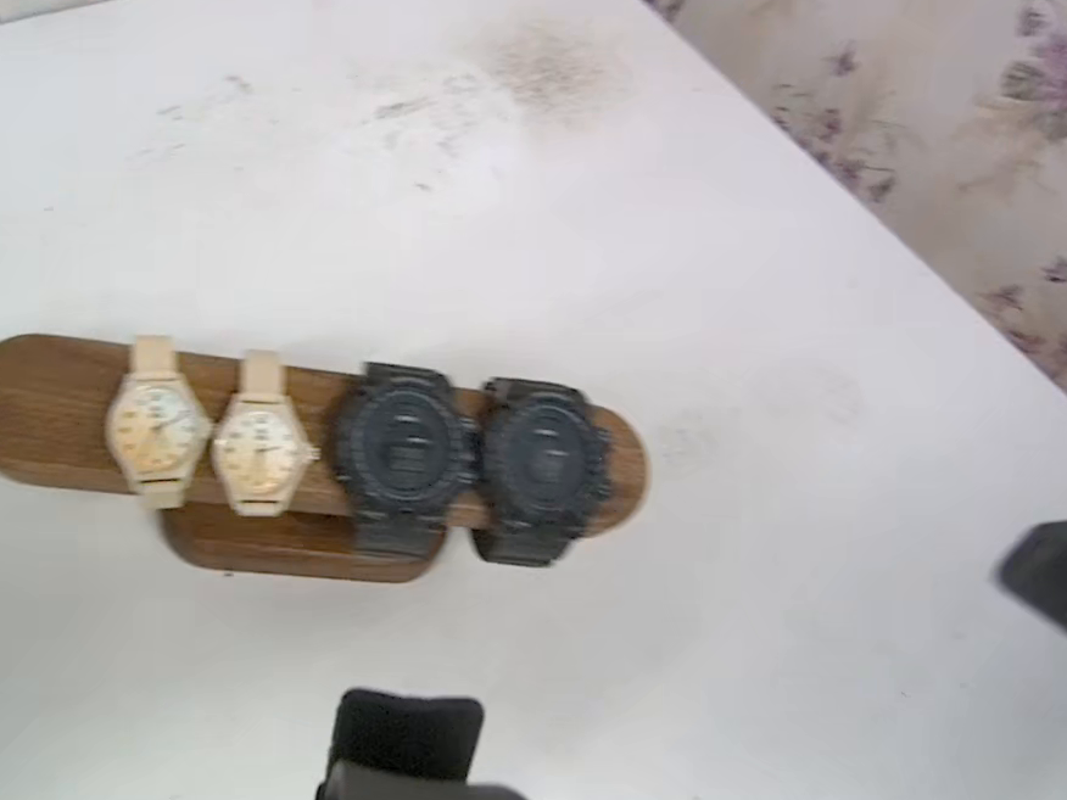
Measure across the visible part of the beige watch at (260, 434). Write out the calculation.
Physical span ≈ 3.2 cm
Edges: (212, 454), (298, 419)
Span in pixels = √((298 − 212)² + (454 − 419)²) = 93 px
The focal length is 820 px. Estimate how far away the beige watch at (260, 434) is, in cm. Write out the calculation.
Depth = focal length × physical span ÷ span in pixels = 820 × 3.2 ÷ 93 = 28.2 cm
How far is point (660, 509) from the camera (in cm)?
42.5
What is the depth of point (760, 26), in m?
0.674
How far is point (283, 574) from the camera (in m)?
0.361
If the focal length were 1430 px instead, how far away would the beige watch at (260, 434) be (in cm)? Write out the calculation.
Depth = focal length × physical span ÷ span in pixels = 1430 × 3.2 ÷ 93 = 49.2 cm
